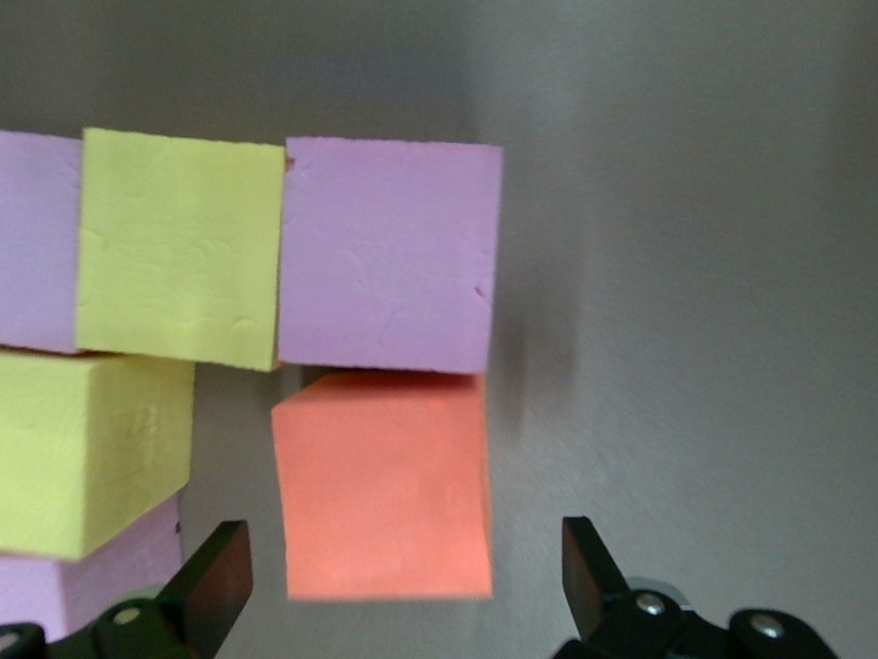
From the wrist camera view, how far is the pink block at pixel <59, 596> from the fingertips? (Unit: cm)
10.7 cm
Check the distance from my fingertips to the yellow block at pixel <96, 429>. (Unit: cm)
9.9 cm
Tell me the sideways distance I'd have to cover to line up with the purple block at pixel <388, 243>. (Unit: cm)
0.4 cm to the left
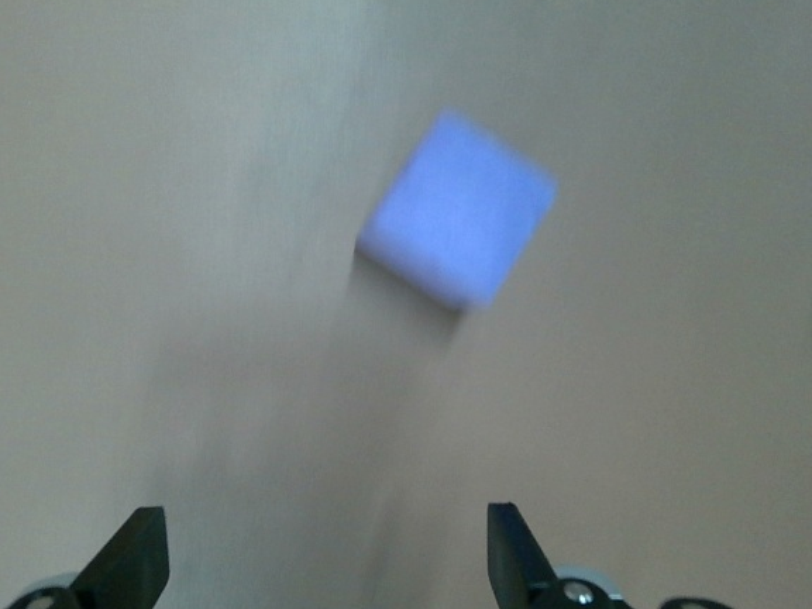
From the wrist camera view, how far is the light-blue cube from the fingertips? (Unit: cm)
12.4 cm
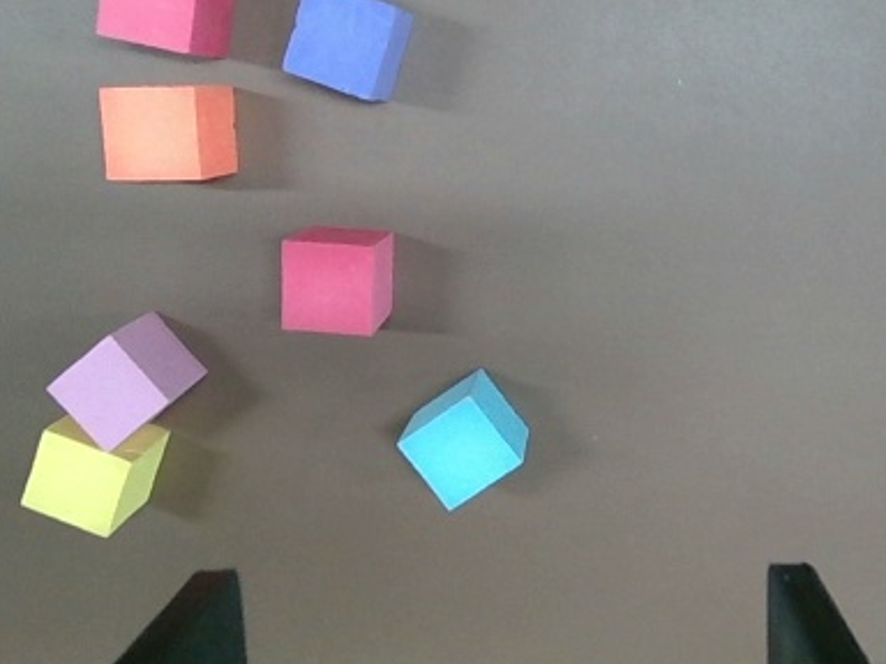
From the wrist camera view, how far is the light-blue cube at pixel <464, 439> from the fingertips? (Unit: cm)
43.3 cm
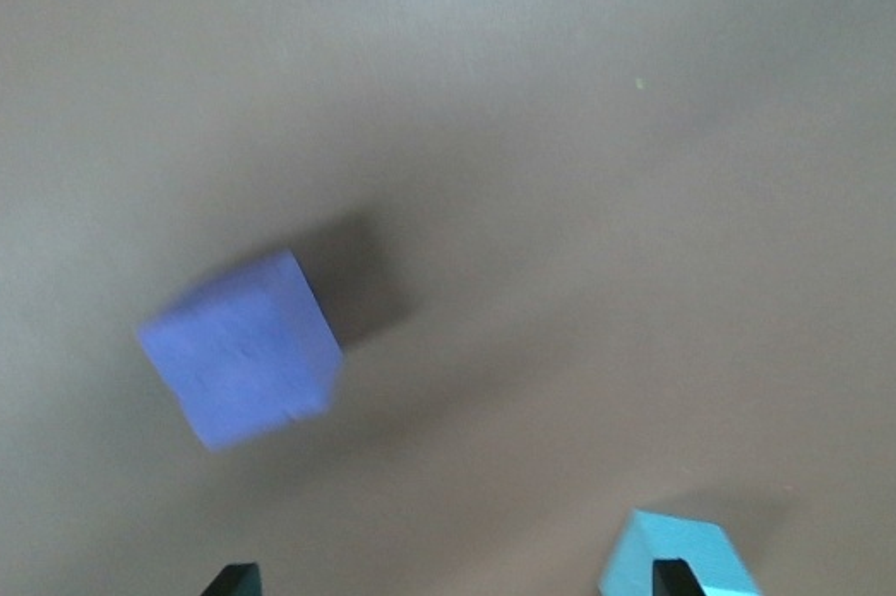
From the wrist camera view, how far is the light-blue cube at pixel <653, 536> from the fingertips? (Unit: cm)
24.8 cm
